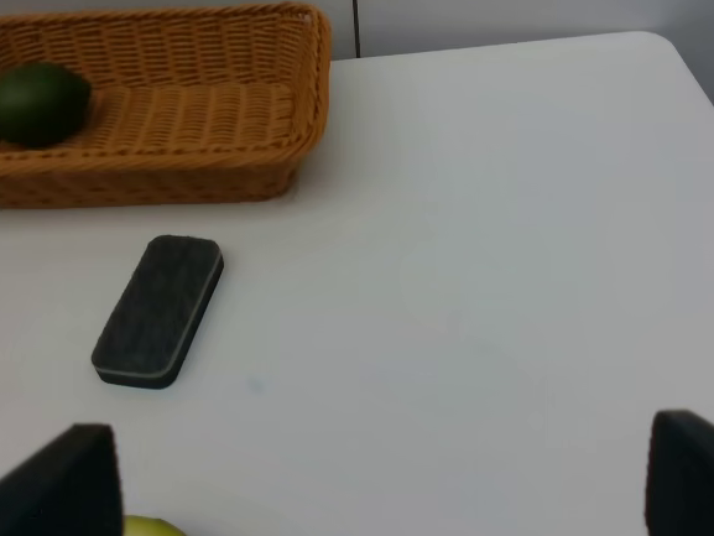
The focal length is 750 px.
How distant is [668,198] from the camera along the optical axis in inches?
21.23

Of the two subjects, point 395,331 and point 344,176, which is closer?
point 395,331

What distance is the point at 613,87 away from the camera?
0.637 meters

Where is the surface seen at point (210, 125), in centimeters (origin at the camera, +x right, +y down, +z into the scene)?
(-12.3, -12.0, 63.7)

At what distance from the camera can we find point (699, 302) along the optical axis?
47.3 centimetres

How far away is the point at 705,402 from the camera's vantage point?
1.391ft

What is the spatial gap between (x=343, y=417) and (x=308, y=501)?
53 millimetres

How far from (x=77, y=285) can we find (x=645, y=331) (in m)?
0.367

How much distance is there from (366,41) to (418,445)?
1.429ft

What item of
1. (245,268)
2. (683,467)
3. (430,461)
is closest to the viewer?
(683,467)

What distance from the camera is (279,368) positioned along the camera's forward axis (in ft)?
1.491

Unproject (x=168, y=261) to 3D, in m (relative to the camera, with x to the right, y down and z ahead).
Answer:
(-0.124, -0.004, 0.499)

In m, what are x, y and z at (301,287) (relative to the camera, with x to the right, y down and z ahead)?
(-0.037, 0.013, 0.499)

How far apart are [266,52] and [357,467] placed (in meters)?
0.395

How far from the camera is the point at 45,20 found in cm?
64.5

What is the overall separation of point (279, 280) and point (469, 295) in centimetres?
12.7

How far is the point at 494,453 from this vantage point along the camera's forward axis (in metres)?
0.409

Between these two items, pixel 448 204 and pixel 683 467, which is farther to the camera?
pixel 448 204

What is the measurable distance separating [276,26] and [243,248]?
0.223 metres

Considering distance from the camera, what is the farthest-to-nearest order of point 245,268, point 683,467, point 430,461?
point 245,268 > point 430,461 > point 683,467

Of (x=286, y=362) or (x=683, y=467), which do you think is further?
(x=286, y=362)

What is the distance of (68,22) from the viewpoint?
2.114ft

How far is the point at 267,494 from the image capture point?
399 millimetres
